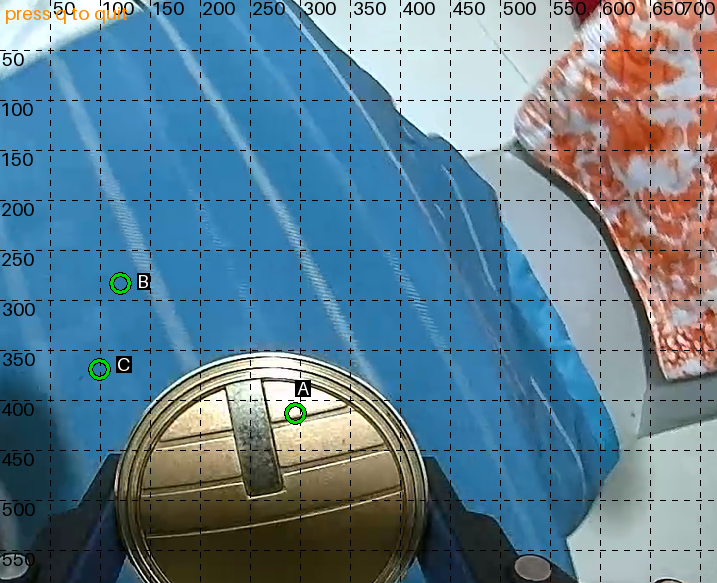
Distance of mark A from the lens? It's roughly 10.1 centimetres from the lens.
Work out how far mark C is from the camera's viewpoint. It's roughly 20.2 centimetres from the lens.
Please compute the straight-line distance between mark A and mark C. About 14.3 centimetres apart.
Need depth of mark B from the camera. Close to 21.3 centimetres.
